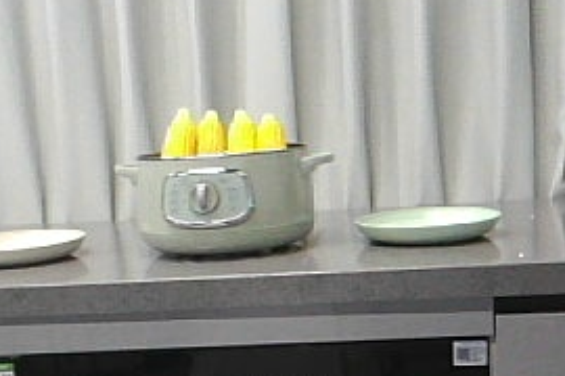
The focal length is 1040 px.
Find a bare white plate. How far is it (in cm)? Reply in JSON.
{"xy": [409, 226], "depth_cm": 135.3}
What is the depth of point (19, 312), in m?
1.296
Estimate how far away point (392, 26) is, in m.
1.751
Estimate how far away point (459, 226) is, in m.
1.330
